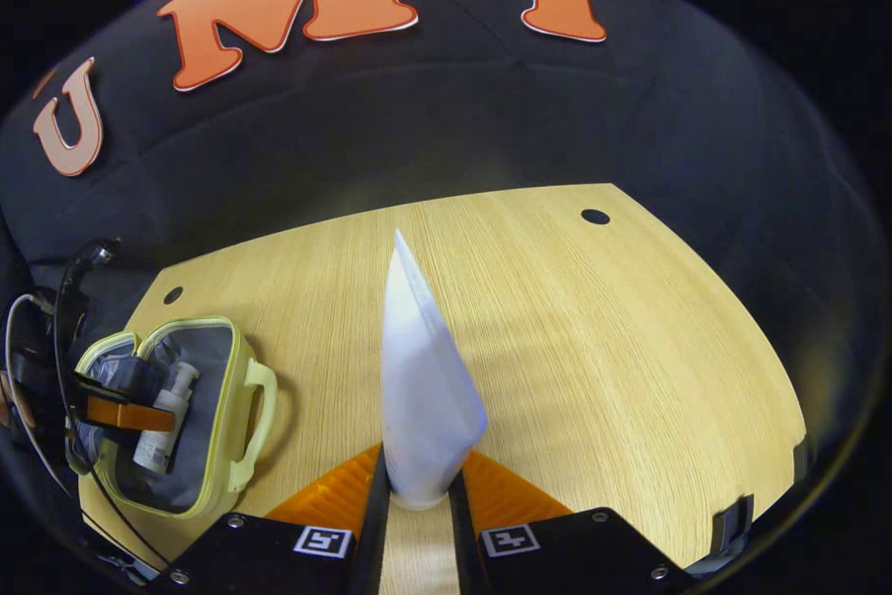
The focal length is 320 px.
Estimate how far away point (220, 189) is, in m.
0.458
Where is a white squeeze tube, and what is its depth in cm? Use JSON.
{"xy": [433, 405], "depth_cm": 8.3}
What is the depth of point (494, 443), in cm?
27.2
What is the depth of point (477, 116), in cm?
40.9
